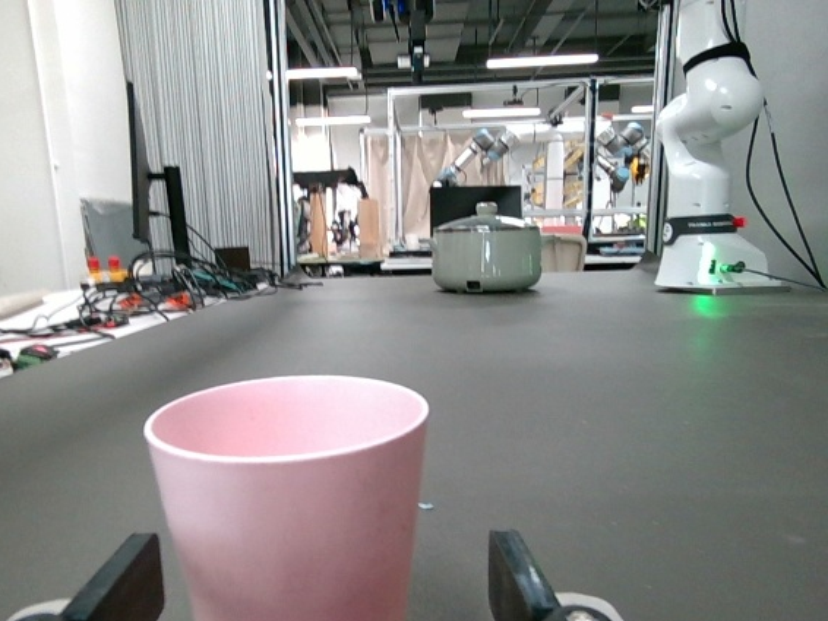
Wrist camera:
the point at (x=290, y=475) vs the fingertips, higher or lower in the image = higher
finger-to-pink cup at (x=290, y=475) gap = 6 cm
